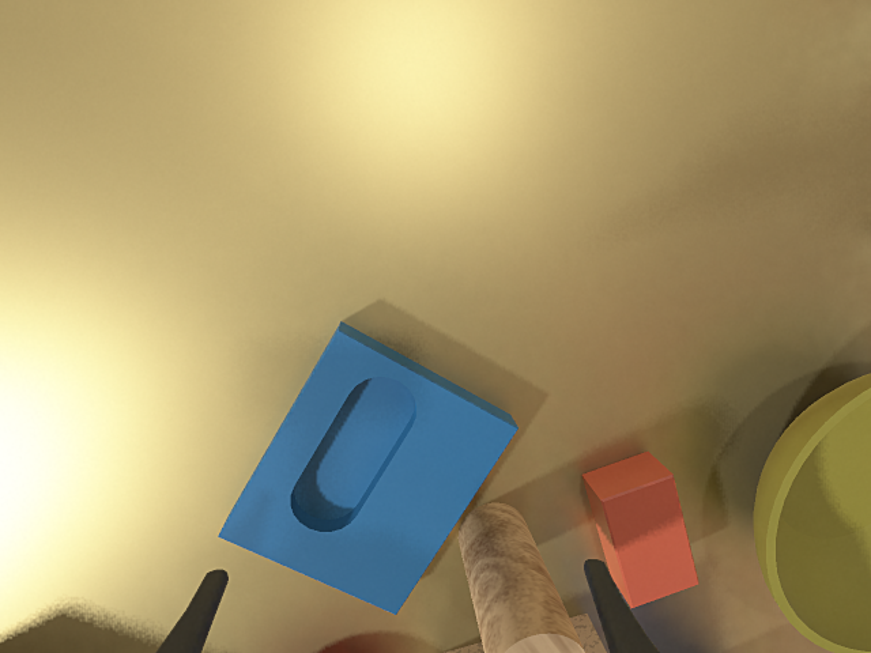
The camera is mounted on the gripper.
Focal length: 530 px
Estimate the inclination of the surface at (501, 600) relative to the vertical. 0 degrees
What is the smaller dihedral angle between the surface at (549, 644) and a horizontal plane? 0 degrees
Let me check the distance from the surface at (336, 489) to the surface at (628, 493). 121 millimetres
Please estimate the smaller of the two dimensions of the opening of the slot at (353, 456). 28 millimetres
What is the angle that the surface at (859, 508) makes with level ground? 0 degrees
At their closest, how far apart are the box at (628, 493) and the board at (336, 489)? 44 millimetres
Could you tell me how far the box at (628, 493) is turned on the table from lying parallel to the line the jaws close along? 73 degrees
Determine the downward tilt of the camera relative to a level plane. 76 degrees
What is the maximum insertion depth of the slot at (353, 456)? 9 millimetres
